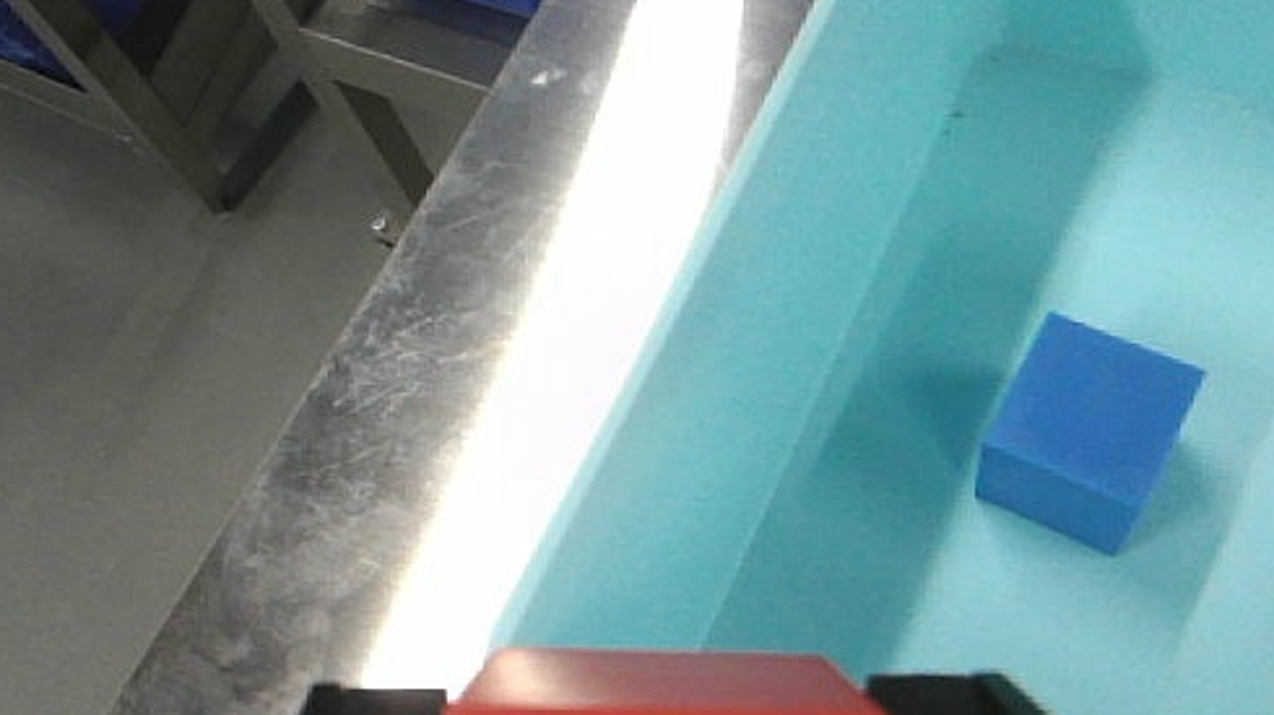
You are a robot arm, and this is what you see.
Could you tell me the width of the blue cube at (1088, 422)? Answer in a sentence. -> Width-wise, the blue cube at (1088, 422) comes in at 3.4 cm.
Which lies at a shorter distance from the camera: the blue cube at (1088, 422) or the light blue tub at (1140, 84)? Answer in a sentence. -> In the depth comparison of the blue cube at (1088, 422) and the light blue tub at (1140, 84), the closer one is the blue cube.
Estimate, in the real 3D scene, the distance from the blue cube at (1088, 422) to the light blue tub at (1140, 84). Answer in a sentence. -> Measured in 3D, the distance from the blue cube at (1088, 422) to the light blue tub at (1140, 84) is 12.1 cm.
